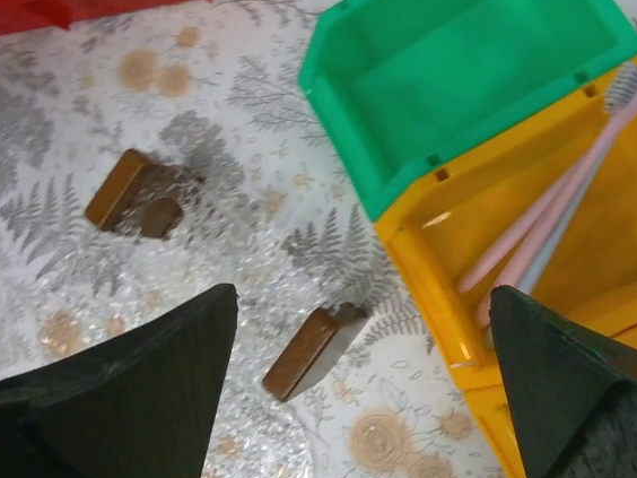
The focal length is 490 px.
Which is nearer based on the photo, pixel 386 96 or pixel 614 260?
pixel 614 260

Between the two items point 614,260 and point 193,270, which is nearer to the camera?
point 614,260

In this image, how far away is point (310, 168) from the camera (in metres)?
0.377

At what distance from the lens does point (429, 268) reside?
298mm

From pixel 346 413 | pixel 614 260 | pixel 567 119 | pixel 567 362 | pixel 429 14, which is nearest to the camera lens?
pixel 567 362

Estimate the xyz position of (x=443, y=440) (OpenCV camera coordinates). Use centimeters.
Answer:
(8.6, 13.8, 32.9)

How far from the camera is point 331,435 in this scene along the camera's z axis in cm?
35.6

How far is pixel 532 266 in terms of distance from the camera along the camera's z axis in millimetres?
282

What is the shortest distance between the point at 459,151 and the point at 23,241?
402 millimetres

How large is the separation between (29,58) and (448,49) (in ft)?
1.281

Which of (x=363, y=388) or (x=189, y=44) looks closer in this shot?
(x=363, y=388)

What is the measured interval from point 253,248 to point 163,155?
11.6cm

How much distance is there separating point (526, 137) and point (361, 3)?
0.127 m

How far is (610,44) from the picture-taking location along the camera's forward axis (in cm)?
24.6

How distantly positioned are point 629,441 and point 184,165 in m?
0.392

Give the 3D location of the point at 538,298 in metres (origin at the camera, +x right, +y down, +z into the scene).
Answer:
(0.145, 0.039, 0.309)

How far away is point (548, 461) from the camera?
9.8 cm

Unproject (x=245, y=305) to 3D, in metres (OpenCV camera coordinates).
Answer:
(-0.055, 0.052, 0.386)

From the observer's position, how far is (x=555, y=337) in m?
0.095

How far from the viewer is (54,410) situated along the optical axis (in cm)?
6.7

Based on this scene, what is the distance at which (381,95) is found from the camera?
35.9 cm

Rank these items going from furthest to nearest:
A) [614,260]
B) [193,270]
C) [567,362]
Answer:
[193,270], [614,260], [567,362]

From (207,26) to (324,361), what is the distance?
0.294 metres
